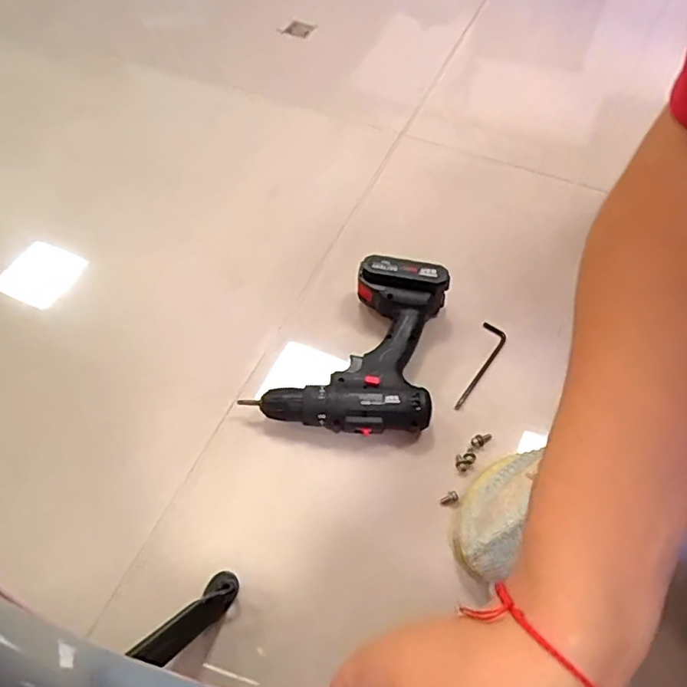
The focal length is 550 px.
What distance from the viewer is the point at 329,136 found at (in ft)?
5.09

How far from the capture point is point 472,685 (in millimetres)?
188

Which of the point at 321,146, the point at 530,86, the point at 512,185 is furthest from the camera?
the point at 530,86

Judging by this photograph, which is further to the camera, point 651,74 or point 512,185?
point 651,74

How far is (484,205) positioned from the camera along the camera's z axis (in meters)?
0.79

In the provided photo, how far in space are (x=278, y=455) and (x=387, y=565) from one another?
0.16 meters

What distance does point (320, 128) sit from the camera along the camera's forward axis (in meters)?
1.58

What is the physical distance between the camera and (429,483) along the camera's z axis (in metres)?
0.57

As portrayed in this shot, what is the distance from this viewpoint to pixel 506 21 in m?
1.63

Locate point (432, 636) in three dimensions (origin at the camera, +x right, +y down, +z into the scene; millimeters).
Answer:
(34, 111, 206)

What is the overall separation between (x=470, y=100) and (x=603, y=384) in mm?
1716

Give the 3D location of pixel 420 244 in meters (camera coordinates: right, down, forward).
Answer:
(0.110, -0.141, 0.777)

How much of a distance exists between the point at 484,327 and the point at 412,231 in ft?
0.59

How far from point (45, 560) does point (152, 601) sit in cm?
14.9

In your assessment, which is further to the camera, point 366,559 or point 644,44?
point 644,44

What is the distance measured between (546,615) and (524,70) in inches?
75.01

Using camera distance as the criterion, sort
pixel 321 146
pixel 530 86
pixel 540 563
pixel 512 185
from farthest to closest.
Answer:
1. pixel 530 86
2. pixel 321 146
3. pixel 512 185
4. pixel 540 563

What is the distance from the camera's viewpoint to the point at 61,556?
0.58 metres

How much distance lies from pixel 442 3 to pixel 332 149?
0.51 meters

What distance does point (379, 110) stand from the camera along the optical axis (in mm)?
1661

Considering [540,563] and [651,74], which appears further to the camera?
[651,74]

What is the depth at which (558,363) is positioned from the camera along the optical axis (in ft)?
2.04

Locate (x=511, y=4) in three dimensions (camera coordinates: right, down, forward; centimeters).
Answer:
(49.1, -99.5, 160.4)
